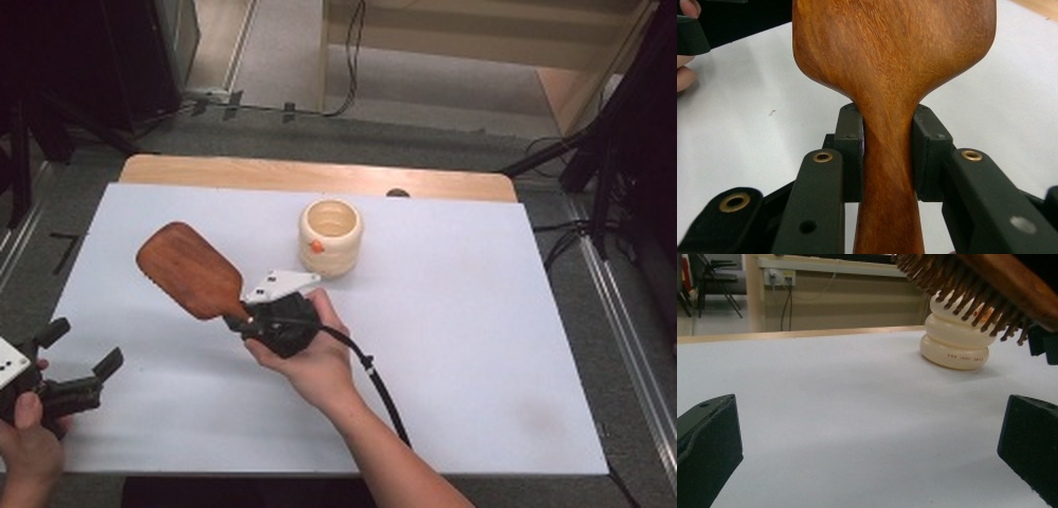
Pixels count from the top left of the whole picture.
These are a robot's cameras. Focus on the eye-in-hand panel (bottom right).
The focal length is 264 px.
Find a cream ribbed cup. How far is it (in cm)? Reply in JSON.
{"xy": [955, 339], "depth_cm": 36.3}
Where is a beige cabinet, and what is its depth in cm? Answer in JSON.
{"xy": [839, 295], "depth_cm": 163.6}
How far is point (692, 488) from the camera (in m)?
0.066
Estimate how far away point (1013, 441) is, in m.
0.074
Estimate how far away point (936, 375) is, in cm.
36.3
